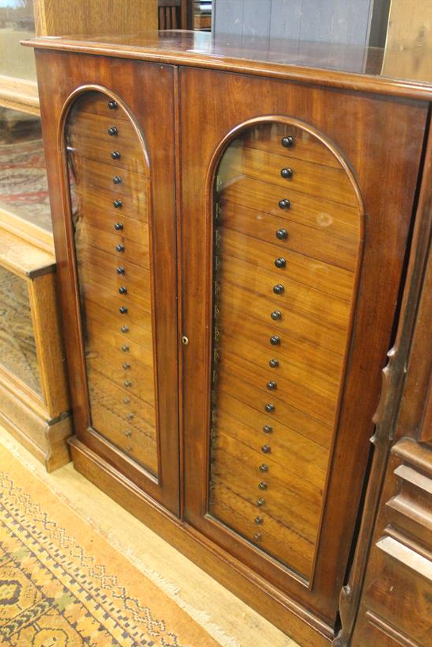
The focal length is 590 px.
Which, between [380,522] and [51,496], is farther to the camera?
[51,496]

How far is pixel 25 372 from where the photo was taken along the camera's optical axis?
85.1 inches

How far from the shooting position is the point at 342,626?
137cm

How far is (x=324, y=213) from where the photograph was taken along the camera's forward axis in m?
1.13

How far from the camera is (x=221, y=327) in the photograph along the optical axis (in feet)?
4.70

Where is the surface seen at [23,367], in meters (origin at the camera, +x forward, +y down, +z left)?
(2.17, 0.16, 0.71)

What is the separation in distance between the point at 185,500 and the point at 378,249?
102cm

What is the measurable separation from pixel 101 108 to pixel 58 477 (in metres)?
1.29

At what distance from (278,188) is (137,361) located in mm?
760

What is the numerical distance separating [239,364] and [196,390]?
0.18m

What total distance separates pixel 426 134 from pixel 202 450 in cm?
100

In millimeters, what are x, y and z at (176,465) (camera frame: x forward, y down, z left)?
(1714, 412, 115)

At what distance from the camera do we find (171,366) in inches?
62.8

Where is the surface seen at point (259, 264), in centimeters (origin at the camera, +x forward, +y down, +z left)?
(129, -13, -10)

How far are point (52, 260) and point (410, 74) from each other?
1237mm

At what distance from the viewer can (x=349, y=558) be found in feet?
4.50

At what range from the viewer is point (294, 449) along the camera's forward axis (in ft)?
4.56

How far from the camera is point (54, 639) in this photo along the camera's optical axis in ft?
5.17

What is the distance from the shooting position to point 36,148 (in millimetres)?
1951

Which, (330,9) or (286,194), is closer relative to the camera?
(286,194)

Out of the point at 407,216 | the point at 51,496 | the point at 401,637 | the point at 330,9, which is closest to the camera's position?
the point at 407,216

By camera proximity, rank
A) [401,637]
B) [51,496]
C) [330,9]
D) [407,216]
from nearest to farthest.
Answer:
[407,216] → [401,637] → [330,9] → [51,496]

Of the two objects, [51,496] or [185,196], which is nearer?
[185,196]
